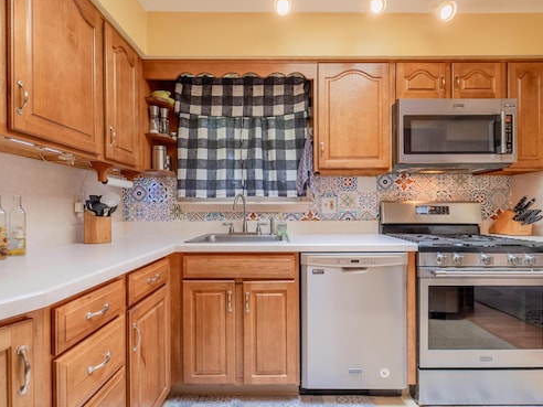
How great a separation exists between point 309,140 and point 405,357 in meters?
1.50

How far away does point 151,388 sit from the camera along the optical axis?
157 centimetres

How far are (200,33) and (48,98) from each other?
120 centimetres

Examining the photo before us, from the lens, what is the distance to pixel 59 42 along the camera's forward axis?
137 cm

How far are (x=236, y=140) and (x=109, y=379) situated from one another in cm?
170

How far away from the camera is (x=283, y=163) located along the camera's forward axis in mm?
2428

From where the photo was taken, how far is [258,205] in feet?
8.09

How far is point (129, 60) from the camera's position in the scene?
202 centimetres

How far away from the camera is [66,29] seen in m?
1.42

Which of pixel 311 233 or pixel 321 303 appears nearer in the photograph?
pixel 321 303

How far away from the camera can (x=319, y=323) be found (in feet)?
6.03

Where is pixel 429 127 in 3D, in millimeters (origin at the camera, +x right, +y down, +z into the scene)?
(1009, -484, 2100)

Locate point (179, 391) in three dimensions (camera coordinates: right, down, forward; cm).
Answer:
(-54, 111, 195)

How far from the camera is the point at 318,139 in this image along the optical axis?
2.22 metres

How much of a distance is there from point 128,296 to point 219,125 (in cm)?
145

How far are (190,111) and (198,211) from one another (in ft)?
2.34

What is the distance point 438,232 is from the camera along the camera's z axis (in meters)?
2.39

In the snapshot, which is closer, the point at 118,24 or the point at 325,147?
the point at 118,24

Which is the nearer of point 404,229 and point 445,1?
point 445,1

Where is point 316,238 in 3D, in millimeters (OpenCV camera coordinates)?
(296, 235, 2179)

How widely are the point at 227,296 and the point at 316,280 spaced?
1.65ft
